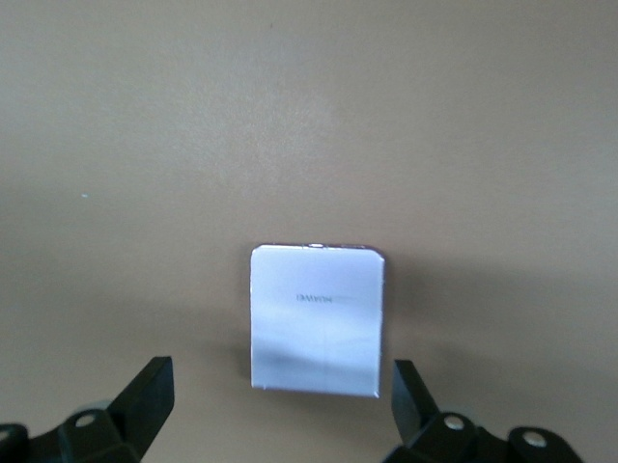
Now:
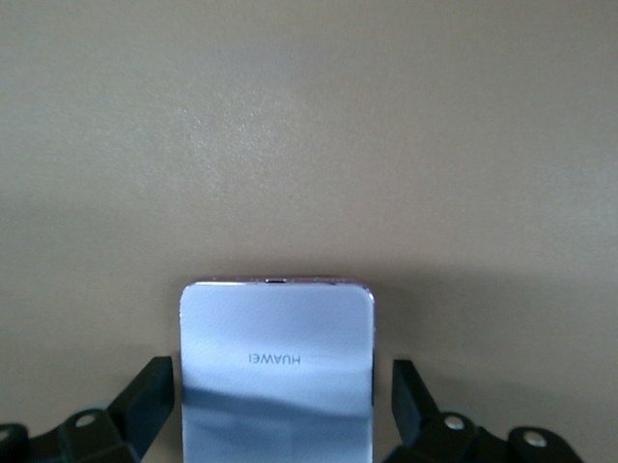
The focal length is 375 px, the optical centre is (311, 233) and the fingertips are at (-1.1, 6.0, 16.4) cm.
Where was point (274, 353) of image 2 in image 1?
[314, 296]
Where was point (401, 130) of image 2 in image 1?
[411, 127]
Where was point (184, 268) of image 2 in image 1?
[251, 236]
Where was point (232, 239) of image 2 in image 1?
[285, 217]
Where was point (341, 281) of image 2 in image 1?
[361, 247]
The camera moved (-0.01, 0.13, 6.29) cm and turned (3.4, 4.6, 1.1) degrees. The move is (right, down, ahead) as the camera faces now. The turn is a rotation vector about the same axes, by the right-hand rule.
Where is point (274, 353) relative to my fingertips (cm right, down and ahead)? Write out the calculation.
Match in image 1: (314, 296)
Lens distortion: small
With the camera's turn undone = (314, 296) rotated by (-3.4, -4.6, -1.1) degrees = (285, 320)
Parallax in y = 320 - 353 = -33 px
Pixels from centre = 320 - 233 = 87 px
Depth = (focal length · move down - pixels from centre · move ahead) / parallax = (375 · 0.13 - 87 · 6.29) / (-33) = (48.75 - 547.23) / (-33) = -498.48 / (-33) = 15.1 cm
Right of the camera = (x - centre x) · depth / focal length = (274 - 311) · 15.1 / 375 = -1.5 cm
Down from the camera = (y - centre y) · depth / focal length = (353 - 233) · 15.1 / 375 = 4.8 cm
From the fingertips = (right, down, depth) - fingertips = (-1.5, 4.8, 15.1) - (-1.1, 6.0, 16.4) = (-0.4, -1.2, -1.3) cm
If I closed now, would that point be between the fingertips? maybe
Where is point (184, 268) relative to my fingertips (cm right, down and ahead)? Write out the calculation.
Match in image 1: (251, 236)
Lens distortion: small
With the camera's turn undone = (251, 236) rotated by (-3.4, -4.6, -1.1) degrees = (220, 260)
Parallax in x = 220 - 184 = 36 px
Pixels from centre = 220 - 311 = -91 px
Depth = (focal length · move right - pixels from centre · move ahead) / parallax = (375 · (-0.01) - (-91) · 6.29) / 36 = (-3.75 - (-572.39)) / 36 = 568.64 / 36 = 15.8 cm
Right of the camera = (x - centre x) · depth / focal length = (184 - 311) · 15.8 / 375 = -5.4 cm
Down from the camera = (y - centre y) · depth / focal length = (268 - 233) · 15.8 / 375 = 1.5 cm
From the fingertips = (right, down, depth) - fingertips = (-5.4, 1.5, 15.8) - (-1.1, 6.0, 16.4) = (-4.3, -4.5, -0.6) cm
If I closed now, would that point be between the fingertips? no
